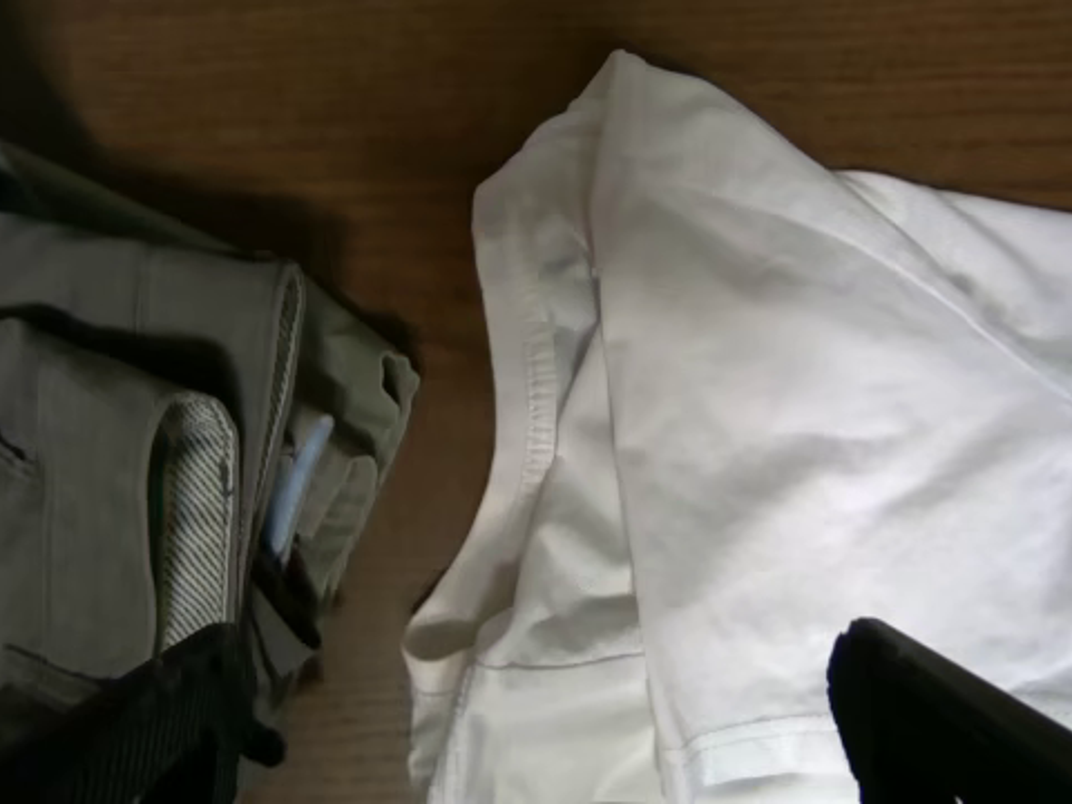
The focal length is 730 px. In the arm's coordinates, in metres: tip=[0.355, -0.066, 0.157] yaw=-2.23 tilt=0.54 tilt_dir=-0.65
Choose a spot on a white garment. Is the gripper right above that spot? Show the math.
White garment: pixel (874, 389)
Where the gripper would land: (542, 537)
Error right in the image ≈ 0.114 m
Error up in the image ≈ 0.053 m
Image right, in the arm's axes = (cos(yaw), sin(yaw)) = (cos(-2.23), sin(-2.23)) = (-0.612, -0.790)
Image up, in the arm's axes = (-sin(yaw), cos(yaw)) = (0.790, -0.612)
Move = error right · image right + error up · image up = 0.114 · (-0.612, -0.790) + 0.053 · (0.790, -0.612) = (-0.028, -0.122) m
Goal = tip + move = (0.355, -0.066) + (-0.028, -0.122) = (0.327, -0.188) m
Distance to move = √((-0.028)² + (-0.122)²) = 0.125 m
Lined up (within 0.02 m)? 0.125 ≥ 0.02, so no
